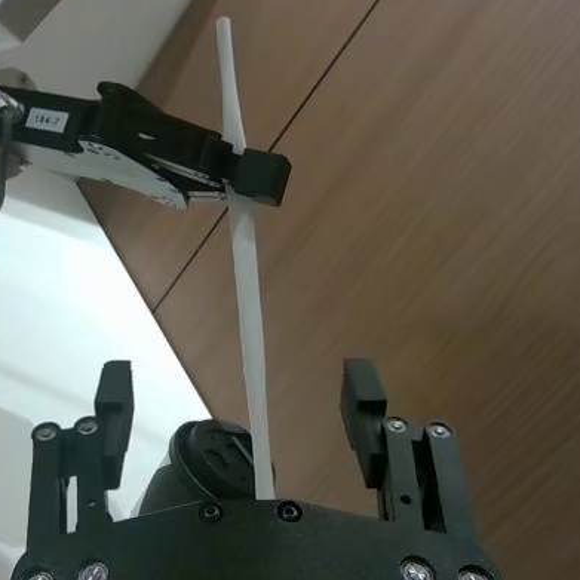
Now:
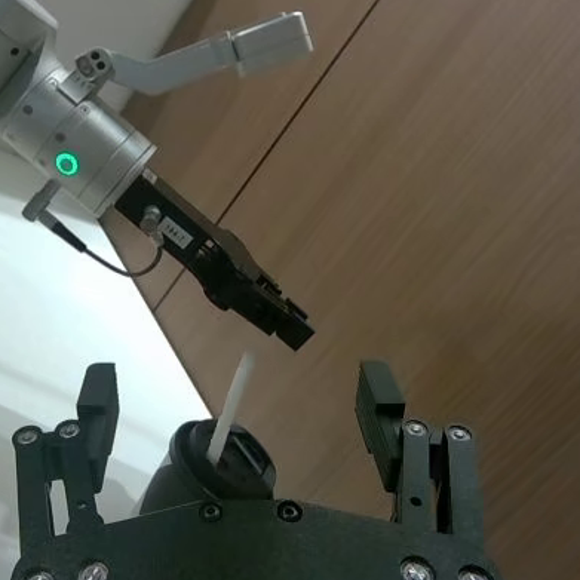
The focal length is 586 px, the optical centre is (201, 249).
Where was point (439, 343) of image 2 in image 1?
[439, 343]
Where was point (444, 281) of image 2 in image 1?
[444, 281]
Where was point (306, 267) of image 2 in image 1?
[306, 267]
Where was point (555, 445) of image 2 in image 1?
[554, 445]
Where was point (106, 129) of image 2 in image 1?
moved
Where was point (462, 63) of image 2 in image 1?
[462, 63]
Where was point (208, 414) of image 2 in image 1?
[208, 414]
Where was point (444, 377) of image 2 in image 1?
[443, 377]
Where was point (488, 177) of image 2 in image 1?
[488, 177]
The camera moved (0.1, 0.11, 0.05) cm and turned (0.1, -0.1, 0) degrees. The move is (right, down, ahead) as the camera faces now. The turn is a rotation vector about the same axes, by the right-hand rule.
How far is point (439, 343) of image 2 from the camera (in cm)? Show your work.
Same point in image 1: (439, 343)
Lens distortion: small
With the camera's turn undone = (439, 343) rotated by (-0.1, 0.1, 0) degrees = (440, 344)
Disparity in x = 440 - 439 = 1 px, too small to triangulate
Depth by eye ≈ 51.0 cm
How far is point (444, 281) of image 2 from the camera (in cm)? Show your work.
Same point in image 1: (444, 281)
Lens distortion: small
With the camera's turn undone = (444, 281) rotated by (-0.1, 0.1, 0) degrees = (445, 282)
Disparity in x = 445 - 444 = 1 px, too small to triangulate
Depth by eye ≈ 52.0 cm
